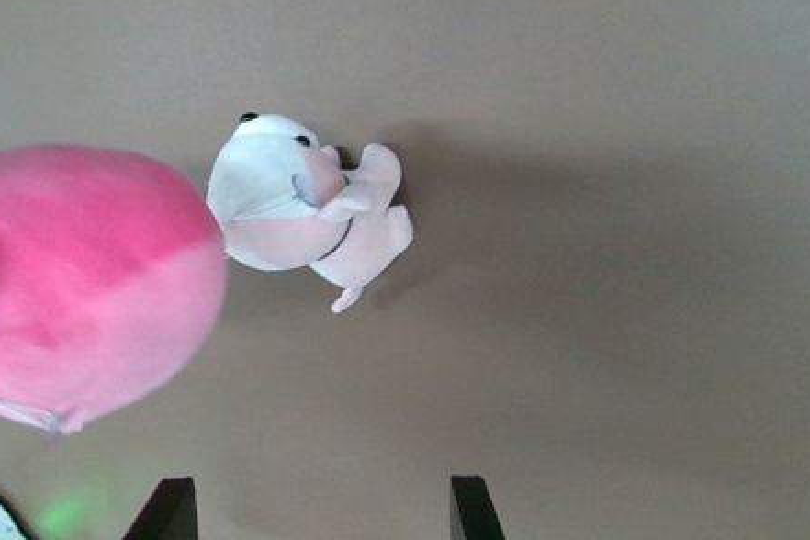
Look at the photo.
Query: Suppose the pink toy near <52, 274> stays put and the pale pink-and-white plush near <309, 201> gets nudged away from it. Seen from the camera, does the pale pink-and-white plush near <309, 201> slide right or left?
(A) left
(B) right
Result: B
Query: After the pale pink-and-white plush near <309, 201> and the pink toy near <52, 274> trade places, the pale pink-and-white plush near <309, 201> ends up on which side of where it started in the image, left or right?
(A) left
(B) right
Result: A
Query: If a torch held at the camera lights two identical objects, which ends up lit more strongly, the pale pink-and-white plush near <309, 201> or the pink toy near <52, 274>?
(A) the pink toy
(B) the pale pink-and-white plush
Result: A
